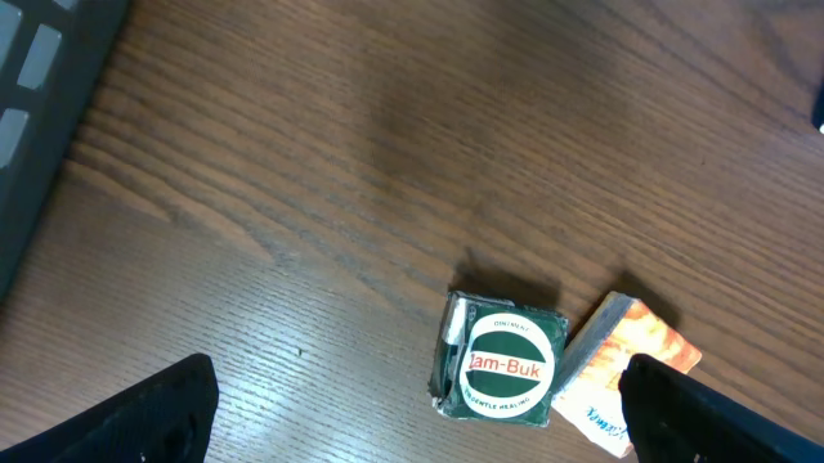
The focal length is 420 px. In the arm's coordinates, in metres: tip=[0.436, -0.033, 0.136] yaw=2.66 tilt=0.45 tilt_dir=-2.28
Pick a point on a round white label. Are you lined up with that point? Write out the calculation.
Round white label: at (501, 360)
Spot straight below the gripper: (386, 285)
Offset right in the image ≈ 0.059 m
Offset up in the image ≈ -0.035 m
Image right, in the arm's axes = (cos(yaw), sin(yaw)) = (cos(2.66), sin(2.66)) = (-0.886, 0.463)
Image up, in the arm's axes = (-sin(yaw), cos(yaw)) = (-0.463, -0.886)
Move = offset right * image right + offset up * image up = 0.059 * (-0.886, 0.463) + (-0.035) * (-0.463, -0.886) = (-0.036, 0.058) m
Target = tip + move = (0.436, -0.033) + (-0.036, 0.058) = (0.400, 0.025) m
Length of the move = sqrt((-0.036)^2 + 0.058^2) = 0.068 m
Lined up (within 0.02 m)? 0.068 >= 0.02, so no
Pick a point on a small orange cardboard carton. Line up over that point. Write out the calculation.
Small orange cardboard carton: at (622, 345)
Spot straight below the gripper: (386, 285)
Offset right in the image ≈ 0.123 m
Offset up in the image ≈ -0.027 m
Image right, in the arm's axes = (cos(yaw), sin(yaw)) = (cos(2.66), sin(2.66)) = (-0.886, 0.463)
Image up, in the arm's axes = (-sin(yaw), cos(yaw)) = (-0.463, -0.886)
Move = offset right * image right + offset up * image up = 0.123 * (-0.886, 0.463) + (-0.027) * (-0.463, -0.886) = (-0.096, 0.081) m
Target = tip + move = (0.436, -0.033) + (-0.096, 0.081) = (0.340, 0.048) m
Length of the move = sqrt((-0.096)^2 + 0.081^2) = 0.126 m
Lined up before moving (within 0.02 m)? 0.126 >= 0.02, so no
